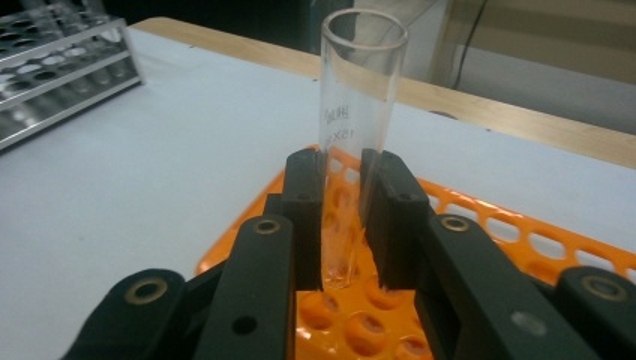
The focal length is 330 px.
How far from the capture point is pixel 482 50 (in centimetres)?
131.0

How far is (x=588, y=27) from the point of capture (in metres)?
1.106

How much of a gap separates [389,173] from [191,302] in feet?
0.186

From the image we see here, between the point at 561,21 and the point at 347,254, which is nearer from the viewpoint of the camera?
the point at 347,254

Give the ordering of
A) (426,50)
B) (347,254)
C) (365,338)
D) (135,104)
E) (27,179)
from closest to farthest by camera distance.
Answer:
1. (347,254)
2. (365,338)
3. (27,179)
4. (135,104)
5. (426,50)

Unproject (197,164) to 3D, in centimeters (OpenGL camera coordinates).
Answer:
(-10.5, 1.4, -28.5)

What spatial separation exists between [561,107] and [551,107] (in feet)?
0.149

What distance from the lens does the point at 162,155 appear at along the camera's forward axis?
0.293m

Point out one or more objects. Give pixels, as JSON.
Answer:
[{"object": "clear glass tube", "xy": [359, 113]}]

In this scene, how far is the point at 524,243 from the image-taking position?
6.84 inches

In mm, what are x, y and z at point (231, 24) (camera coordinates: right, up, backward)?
(-352, 636, -1333)

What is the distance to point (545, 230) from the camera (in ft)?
0.590

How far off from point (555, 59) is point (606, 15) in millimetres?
177

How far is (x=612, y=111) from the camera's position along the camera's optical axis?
1.599m

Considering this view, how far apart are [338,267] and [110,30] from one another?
0.370 meters

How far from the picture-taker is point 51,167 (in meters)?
0.279

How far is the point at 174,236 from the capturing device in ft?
0.760

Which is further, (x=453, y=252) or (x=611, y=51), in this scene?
(x=611, y=51)
